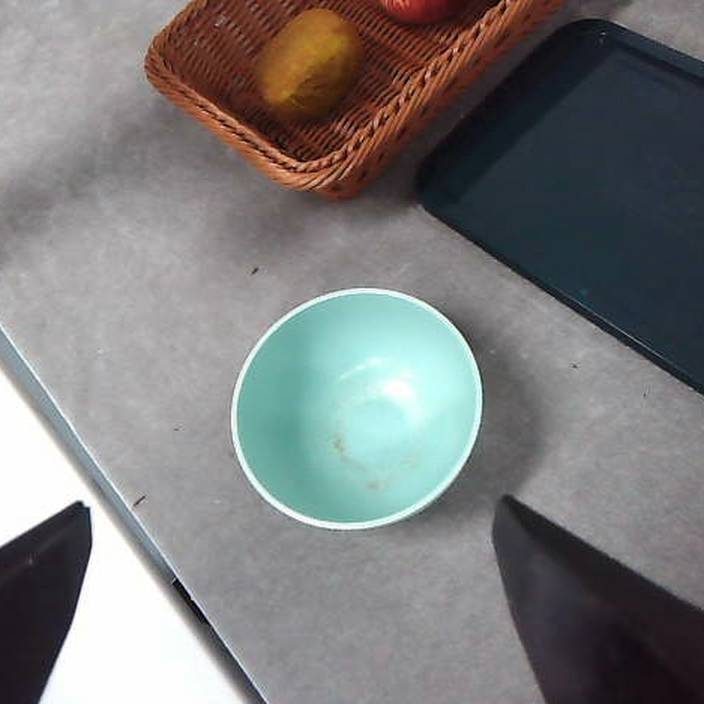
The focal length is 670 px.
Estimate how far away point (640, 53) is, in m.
0.41
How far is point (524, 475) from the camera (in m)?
0.34
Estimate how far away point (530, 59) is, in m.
0.43
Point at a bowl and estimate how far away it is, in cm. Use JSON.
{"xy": [356, 409], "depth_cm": 37.0}
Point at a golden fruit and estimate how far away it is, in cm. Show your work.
Location: (311, 63)
Edge pixels: (278, 33), (341, 100)
Size in the image = √((341 - 278)² + (100 - 33)²) = 92 px
Actual size ≈ 5.5 cm
Depth = focal length · actual size / size in the image = 670 · 5.5 / 92 = 40.1 cm
